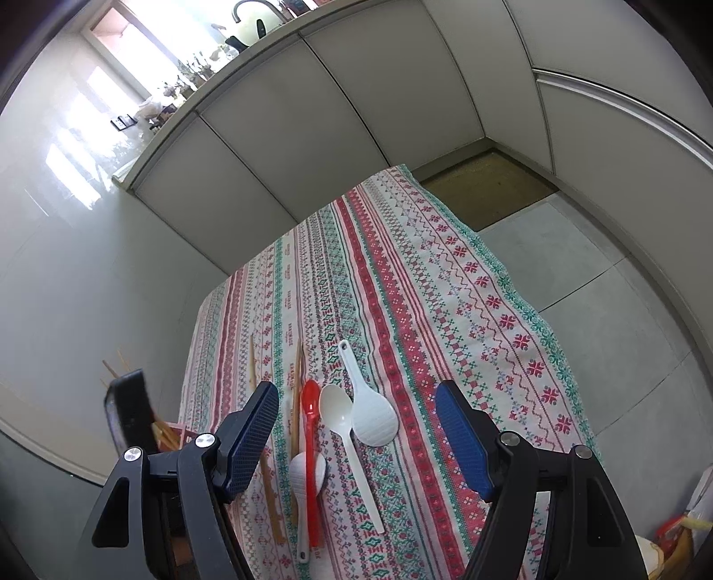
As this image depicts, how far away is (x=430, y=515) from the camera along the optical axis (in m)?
0.18

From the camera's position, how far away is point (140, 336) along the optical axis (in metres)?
0.61

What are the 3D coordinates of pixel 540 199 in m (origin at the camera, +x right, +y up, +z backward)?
(0.565, 0.353, -0.658)

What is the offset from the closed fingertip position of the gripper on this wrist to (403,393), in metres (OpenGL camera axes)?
(0.043, -0.042, -0.129)

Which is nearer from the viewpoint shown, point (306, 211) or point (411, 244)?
point (411, 244)

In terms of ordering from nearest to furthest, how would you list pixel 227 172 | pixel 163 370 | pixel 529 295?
pixel 529 295 → pixel 163 370 → pixel 227 172

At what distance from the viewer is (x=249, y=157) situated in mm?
762

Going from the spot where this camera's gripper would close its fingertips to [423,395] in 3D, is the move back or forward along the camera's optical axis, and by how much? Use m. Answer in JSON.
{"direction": "forward", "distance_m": 0.119}

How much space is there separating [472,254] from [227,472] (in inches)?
12.55

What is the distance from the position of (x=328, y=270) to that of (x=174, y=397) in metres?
0.61

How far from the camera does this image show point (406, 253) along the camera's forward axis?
0.36m

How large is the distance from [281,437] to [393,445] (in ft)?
0.48

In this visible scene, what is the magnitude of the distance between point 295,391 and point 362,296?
14.9cm

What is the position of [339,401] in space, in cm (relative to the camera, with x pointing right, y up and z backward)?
(-1.9, -9.3, -27.8)

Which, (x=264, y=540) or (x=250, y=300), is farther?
(x=250, y=300)

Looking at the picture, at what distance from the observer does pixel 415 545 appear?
171 millimetres

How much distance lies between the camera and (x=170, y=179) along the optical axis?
2.398ft

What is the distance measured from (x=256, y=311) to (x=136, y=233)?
686 millimetres

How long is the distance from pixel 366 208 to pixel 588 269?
0.55 metres

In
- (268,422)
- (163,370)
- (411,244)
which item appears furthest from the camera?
(163,370)

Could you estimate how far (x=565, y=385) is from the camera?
18.3 centimetres

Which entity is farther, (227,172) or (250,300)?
(227,172)

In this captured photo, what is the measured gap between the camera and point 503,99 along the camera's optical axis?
541mm

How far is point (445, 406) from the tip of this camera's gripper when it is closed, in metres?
0.04

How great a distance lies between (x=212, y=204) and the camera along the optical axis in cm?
85.6

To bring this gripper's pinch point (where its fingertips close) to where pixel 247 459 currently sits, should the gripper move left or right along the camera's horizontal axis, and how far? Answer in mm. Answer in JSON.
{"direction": "left", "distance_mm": 38}

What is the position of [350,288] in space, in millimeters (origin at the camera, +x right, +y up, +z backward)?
(-10, 35, -380)
